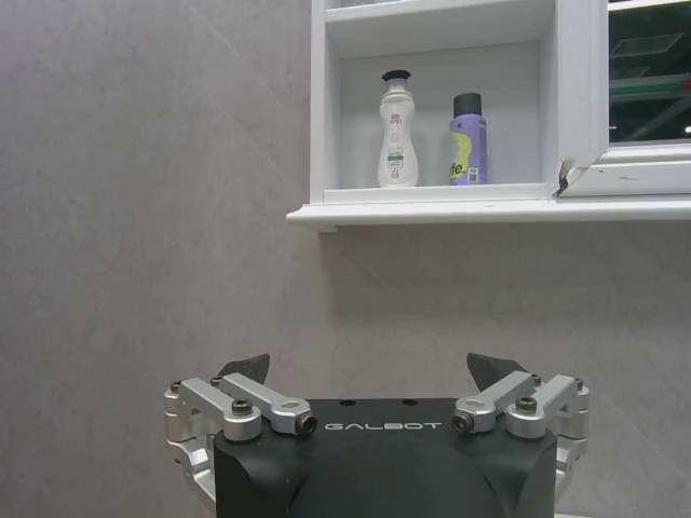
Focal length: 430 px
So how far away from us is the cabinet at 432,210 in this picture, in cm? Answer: 45.7 centimeters
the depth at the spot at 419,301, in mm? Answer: 571 millimeters
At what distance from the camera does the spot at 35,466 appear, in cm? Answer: 70.8 centimeters
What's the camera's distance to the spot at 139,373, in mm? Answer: 665 millimeters
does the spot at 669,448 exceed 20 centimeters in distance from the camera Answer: yes
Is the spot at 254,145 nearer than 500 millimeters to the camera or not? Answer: no
